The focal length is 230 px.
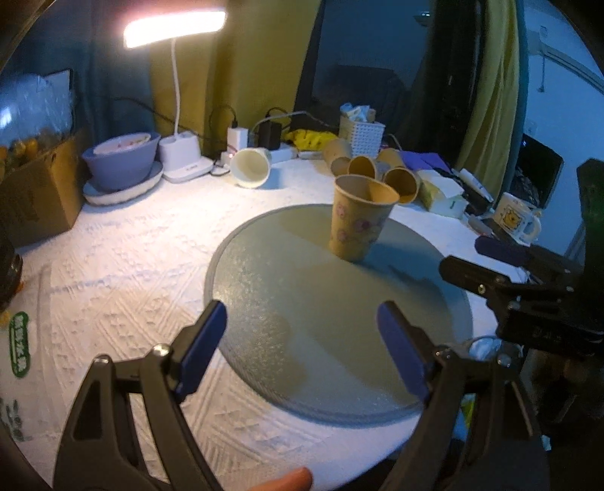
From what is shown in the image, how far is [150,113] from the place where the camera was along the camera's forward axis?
33.9 cm

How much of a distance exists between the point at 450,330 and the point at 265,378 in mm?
190

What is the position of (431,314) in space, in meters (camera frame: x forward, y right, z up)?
(0.212, 0.141, -0.075)

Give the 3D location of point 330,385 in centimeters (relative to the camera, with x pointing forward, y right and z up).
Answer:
(15.1, 2.2, -10.7)

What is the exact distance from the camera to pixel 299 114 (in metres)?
0.55

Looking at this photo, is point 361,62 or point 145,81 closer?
point 145,81

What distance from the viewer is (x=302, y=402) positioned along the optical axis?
0.14 metres

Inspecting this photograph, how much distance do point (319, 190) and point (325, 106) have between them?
1.323 ft

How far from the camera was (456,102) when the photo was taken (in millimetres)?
776

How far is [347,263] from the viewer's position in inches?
10.32

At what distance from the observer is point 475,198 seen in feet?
1.52

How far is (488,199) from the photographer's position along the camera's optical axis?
444 millimetres

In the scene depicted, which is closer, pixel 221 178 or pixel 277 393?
pixel 277 393

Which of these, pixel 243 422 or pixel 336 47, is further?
pixel 336 47

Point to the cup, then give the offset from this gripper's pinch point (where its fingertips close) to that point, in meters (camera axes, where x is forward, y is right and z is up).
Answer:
(359, 221), offset (0.095, 0.059, 0.058)

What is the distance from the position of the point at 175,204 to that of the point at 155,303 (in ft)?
0.63

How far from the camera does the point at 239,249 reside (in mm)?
259

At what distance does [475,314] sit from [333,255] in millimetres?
201
